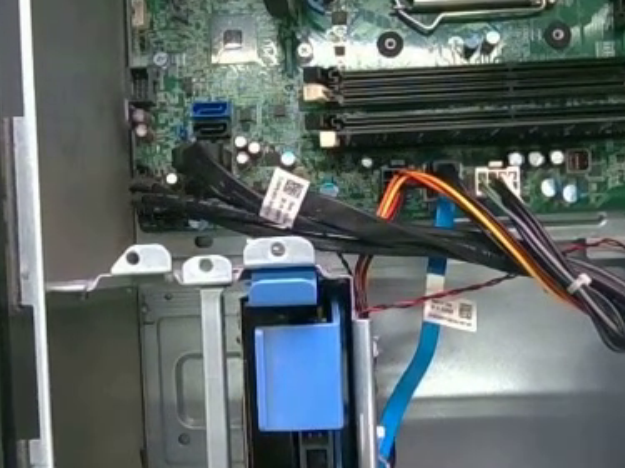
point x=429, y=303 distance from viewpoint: 25.7 cm
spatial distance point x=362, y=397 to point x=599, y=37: 22.0 cm
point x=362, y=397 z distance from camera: 17.2 cm
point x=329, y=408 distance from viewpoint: 16.2 cm
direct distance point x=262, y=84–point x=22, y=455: 20.3 cm
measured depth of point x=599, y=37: 30.4 cm
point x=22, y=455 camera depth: 15.1 cm
